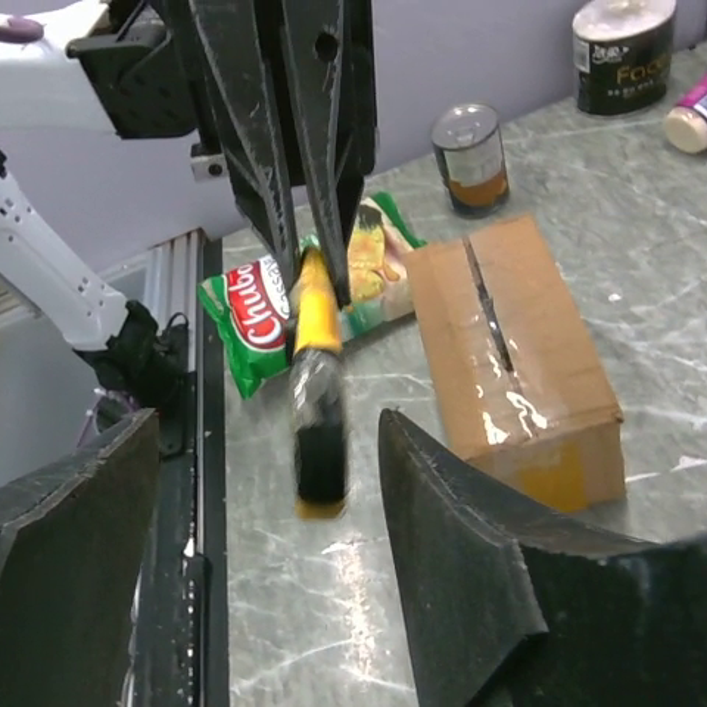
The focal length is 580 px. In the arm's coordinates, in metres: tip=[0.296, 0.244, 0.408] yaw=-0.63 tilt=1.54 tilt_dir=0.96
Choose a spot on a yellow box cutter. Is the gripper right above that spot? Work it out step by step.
Yellow box cutter: at (317, 382)
Going straight down, the gripper lands at: (480, 670)
Offset right in the image ≈ 0.025 m (as if seen from straight overhead; perspective puts the point's pixel left of the landing spot)
Offset up in the image ≈ -0.014 m (as if seen from straight overhead; perspective puts the point's pixel above the landing spot)
Image right, in the arm's axes = (cos(yaw), sin(yaw)) = (cos(-0.63), sin(-0.63)) = (0.808, -0.589)
Image up, in the arm's axes = (-sin(yaw), cos(yaw)) = (0.589, 0.808)
Move = offset right * image right + offset up * image up = 0.025 * (0.808, -0.589) + (-0.014) * (0.589, 0.808) = (0.012, -0.026) m
Goal = tip + move = (0.296, 0.244) + (0.012, -0.026) = (0.308, 0.218) m
Length of the move = sqrt(0.012^2 + (-0.026)^2) = 0.029 m
Lined up (within 0.02 m)? 0.029 >= 0.02, so no
